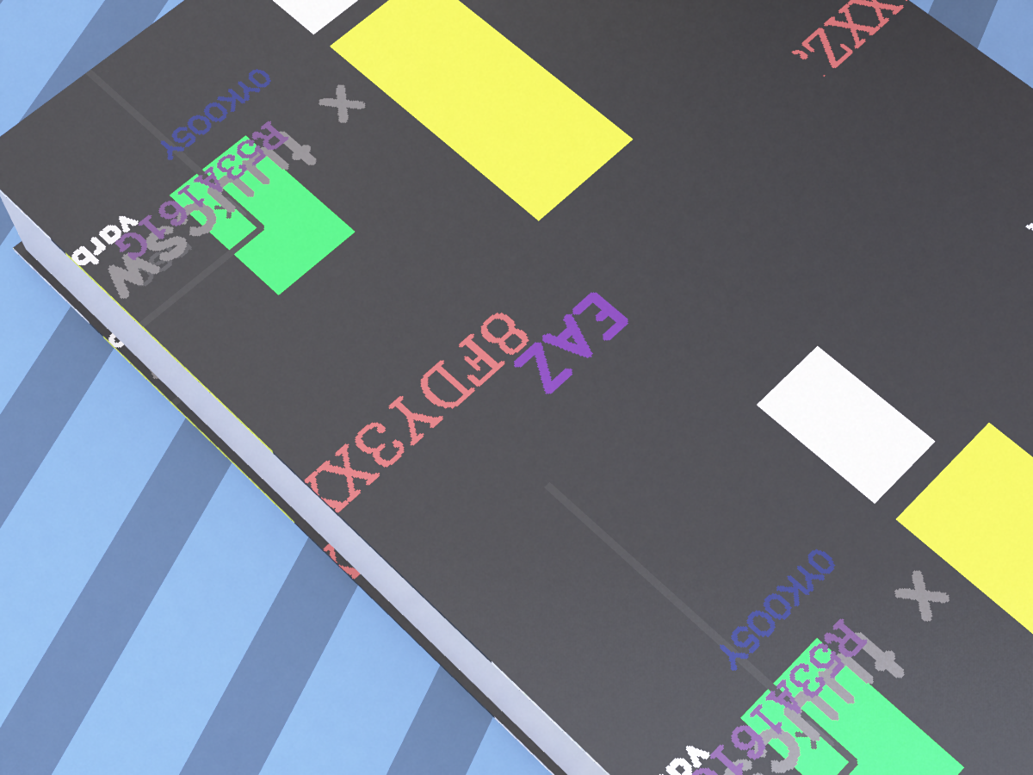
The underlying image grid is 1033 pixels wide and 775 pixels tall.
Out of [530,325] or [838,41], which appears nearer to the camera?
[530,325]

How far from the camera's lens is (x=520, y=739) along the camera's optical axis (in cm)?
28.1

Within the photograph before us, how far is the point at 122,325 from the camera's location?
0.302m

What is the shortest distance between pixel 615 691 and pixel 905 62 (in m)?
0.124

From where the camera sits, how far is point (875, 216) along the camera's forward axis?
0.955 feet

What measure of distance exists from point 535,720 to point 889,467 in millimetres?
67

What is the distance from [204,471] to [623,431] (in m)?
0.077

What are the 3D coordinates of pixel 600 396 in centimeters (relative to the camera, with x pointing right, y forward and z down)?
(1.3, 27.6, 0.1)

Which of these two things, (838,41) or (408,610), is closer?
(408,610)

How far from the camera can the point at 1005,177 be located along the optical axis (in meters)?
0.294

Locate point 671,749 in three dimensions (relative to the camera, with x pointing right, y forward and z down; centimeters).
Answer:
(2.2, 25.1, 5.2)

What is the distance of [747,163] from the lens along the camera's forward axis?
0.296m

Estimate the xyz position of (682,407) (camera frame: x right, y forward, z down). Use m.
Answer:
(0.026, 0.275, 0.003)

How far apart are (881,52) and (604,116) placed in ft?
0.165

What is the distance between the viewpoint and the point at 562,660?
0.257 metres

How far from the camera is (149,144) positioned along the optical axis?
0.298 meters

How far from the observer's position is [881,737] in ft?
0.825

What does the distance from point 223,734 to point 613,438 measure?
0.079 metres

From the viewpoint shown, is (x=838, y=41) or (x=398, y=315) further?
(x=838, y=41)

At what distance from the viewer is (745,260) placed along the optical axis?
0.287m

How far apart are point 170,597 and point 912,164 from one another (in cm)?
14.4
